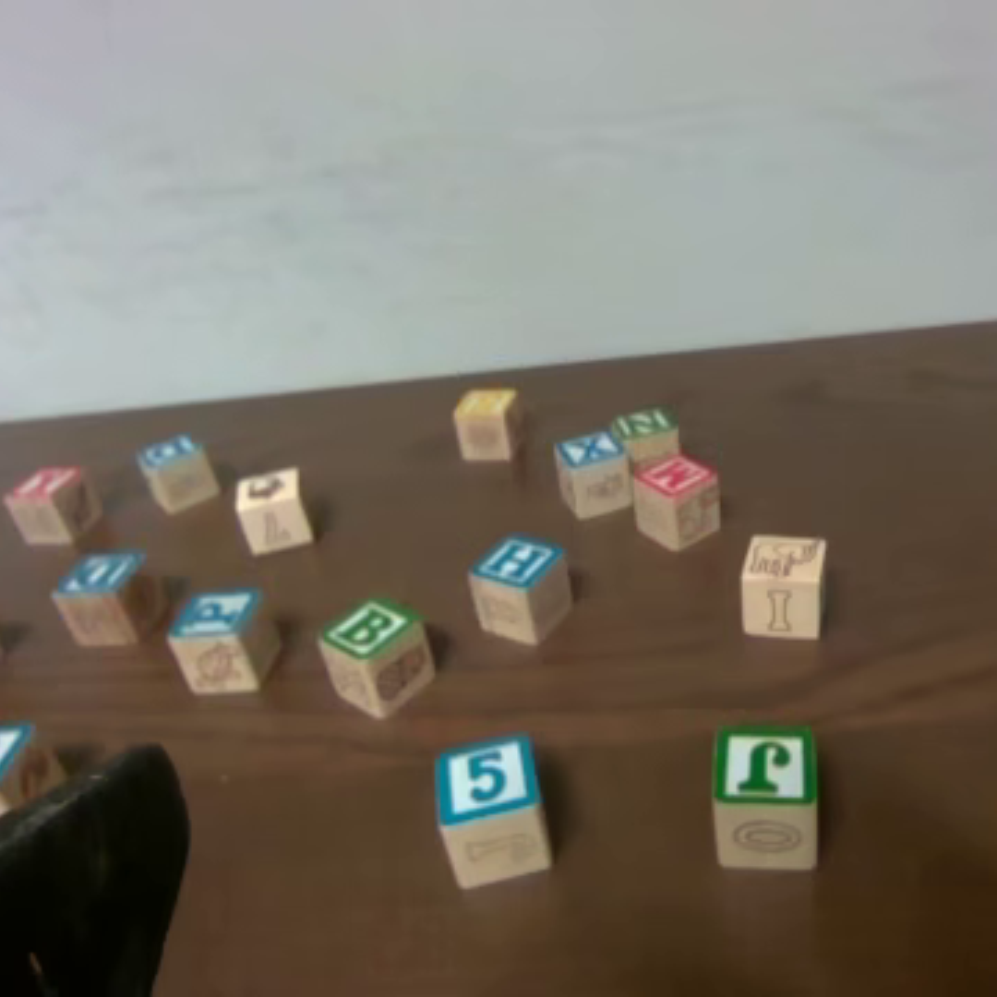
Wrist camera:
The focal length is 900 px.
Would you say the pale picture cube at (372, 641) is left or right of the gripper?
left
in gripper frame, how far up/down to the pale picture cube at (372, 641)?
120 millimetres down
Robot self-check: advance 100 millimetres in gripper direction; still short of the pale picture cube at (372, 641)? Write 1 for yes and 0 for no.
1
